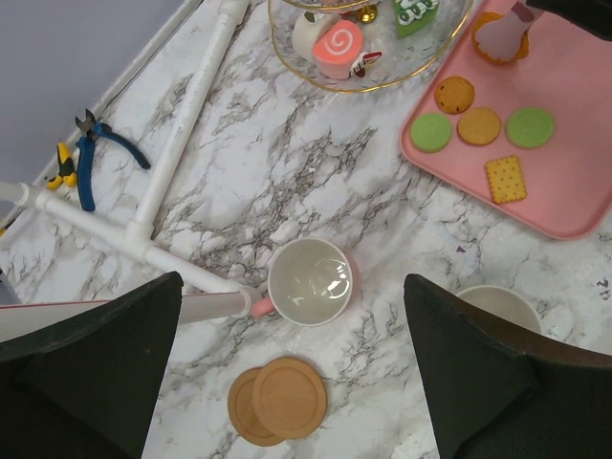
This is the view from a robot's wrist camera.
- jaw tips to the pink mug at (313, 276) forward along the tool axis (mm): 161
- the yellow cracker at (507, 184) left/right of gripper: right
- the pink cake at (337, 52) L/R of the jaws: right
- the yellow cracker at (507, 184) approach-axis distance ahead of gripper (mm): 211
- the pink mug at (313, 276) lateral side relative to the gripper: right
- fingertips to the pink cake at (337, 52) along approach axis (mm): 354
